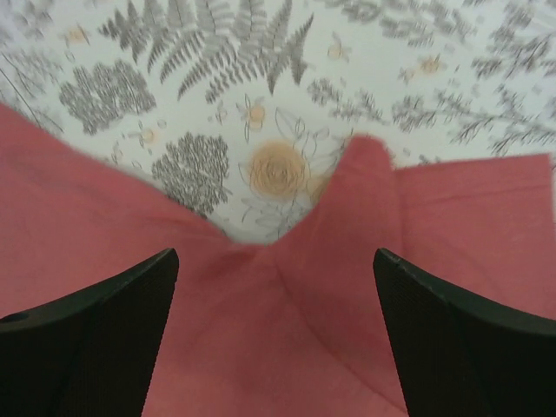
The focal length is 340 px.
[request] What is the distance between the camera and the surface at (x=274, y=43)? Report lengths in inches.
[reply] Approximately 9.3 inches.
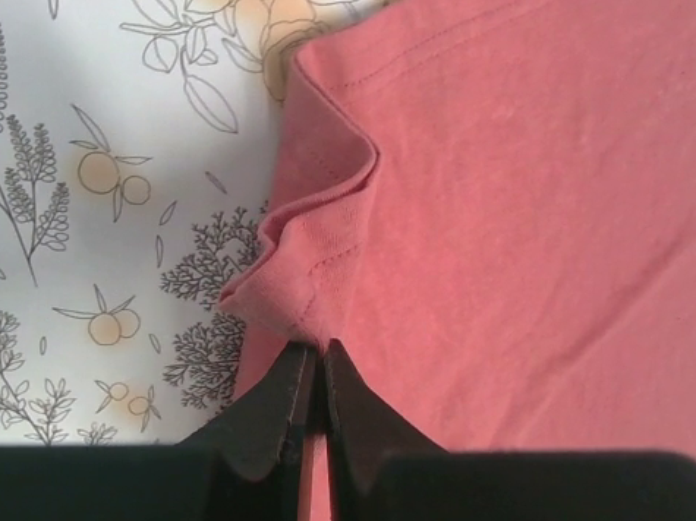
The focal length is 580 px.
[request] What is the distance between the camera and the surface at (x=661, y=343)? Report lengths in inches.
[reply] Approximately 12.4 inches.
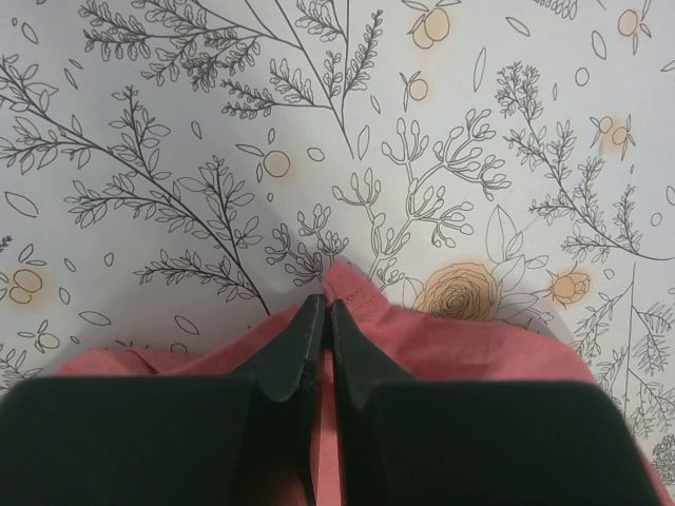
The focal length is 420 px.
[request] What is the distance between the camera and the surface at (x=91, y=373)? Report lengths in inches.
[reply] Approximately 6.1 inches.
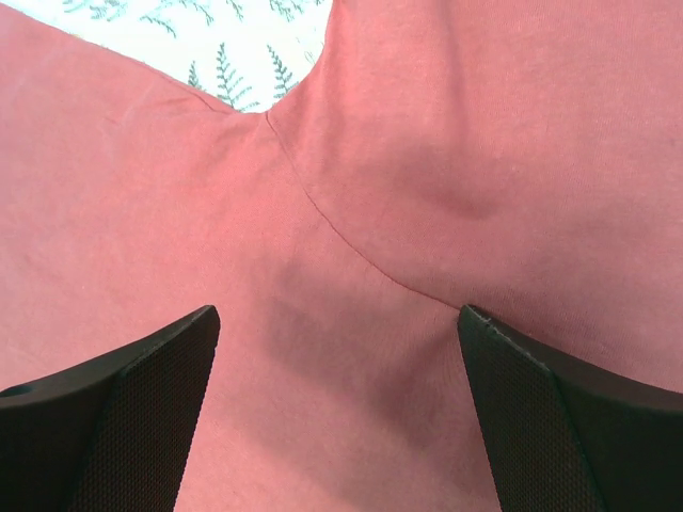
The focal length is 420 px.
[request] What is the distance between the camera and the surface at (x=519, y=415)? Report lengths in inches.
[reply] Approximately 3.9 inches.
